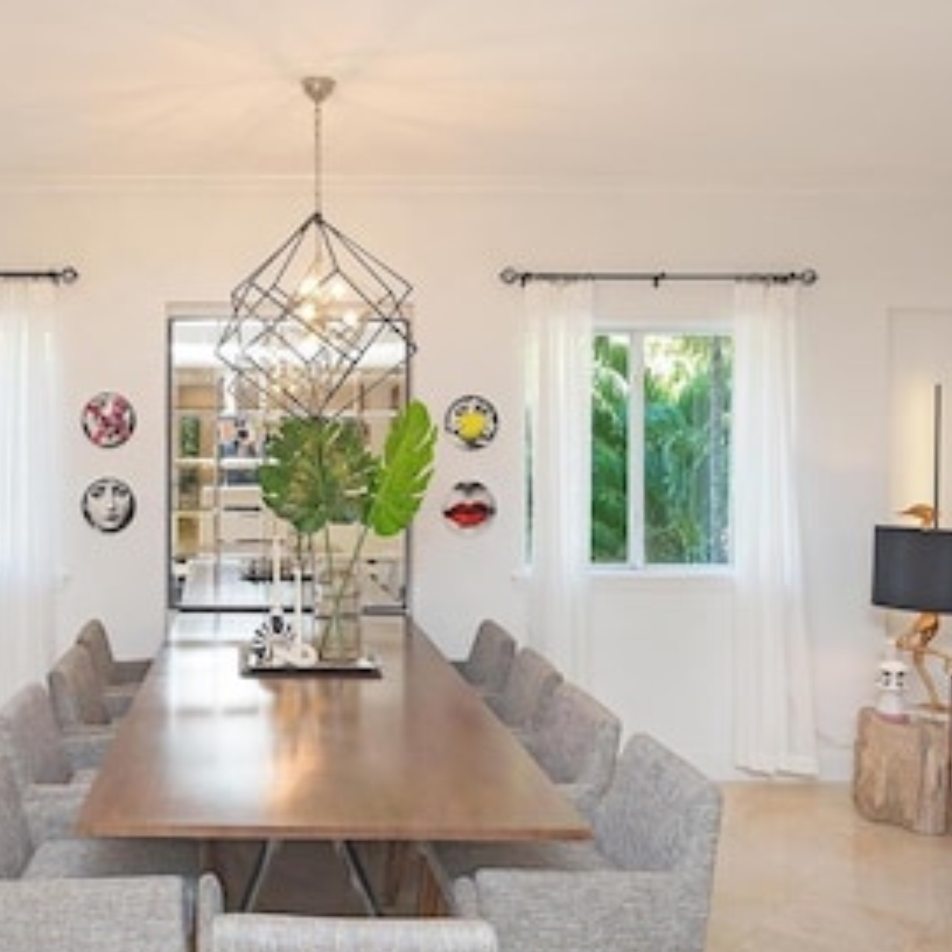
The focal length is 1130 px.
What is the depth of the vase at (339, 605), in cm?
384.0
